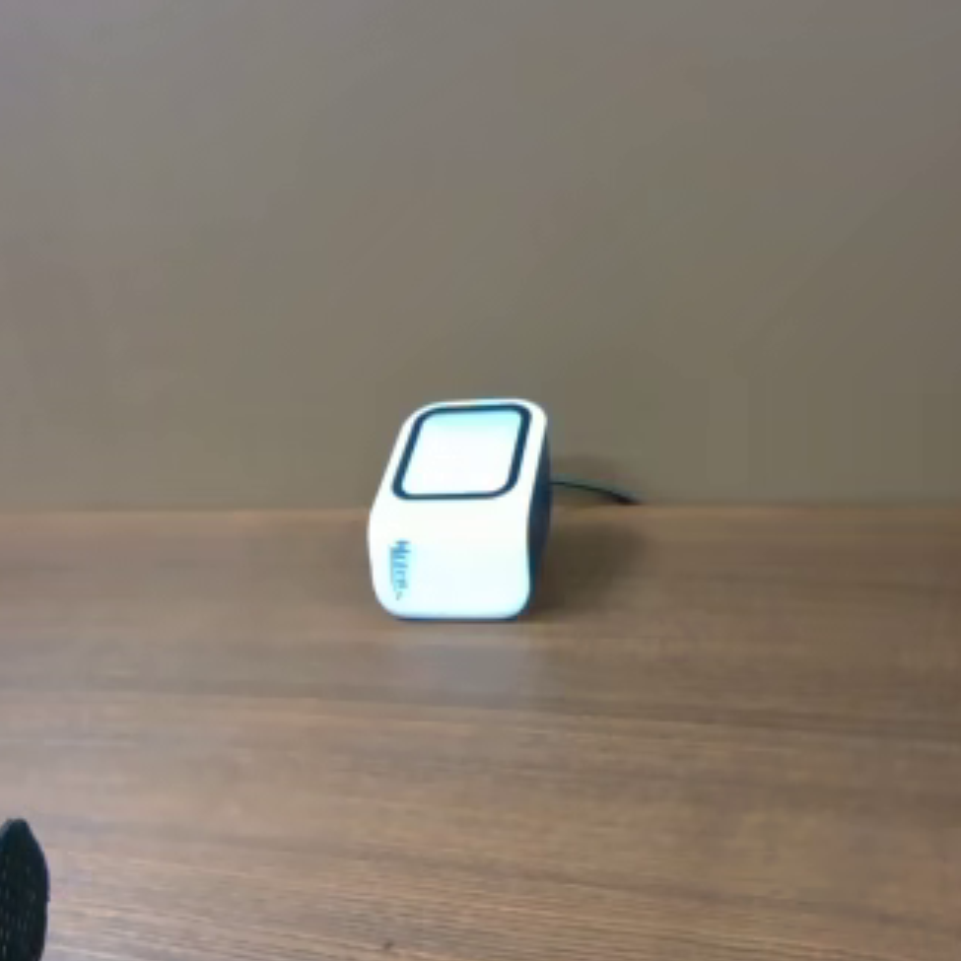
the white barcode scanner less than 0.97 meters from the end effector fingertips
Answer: Yes
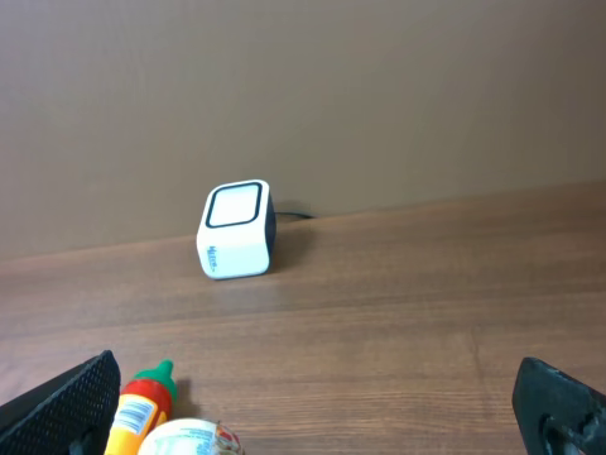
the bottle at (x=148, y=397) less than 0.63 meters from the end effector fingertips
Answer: Yes
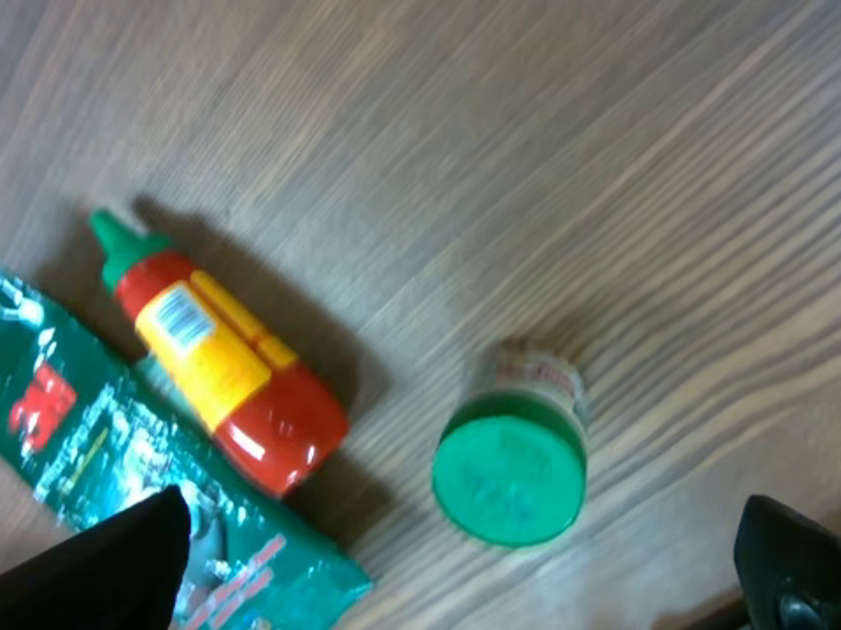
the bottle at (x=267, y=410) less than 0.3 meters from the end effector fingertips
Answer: Yes
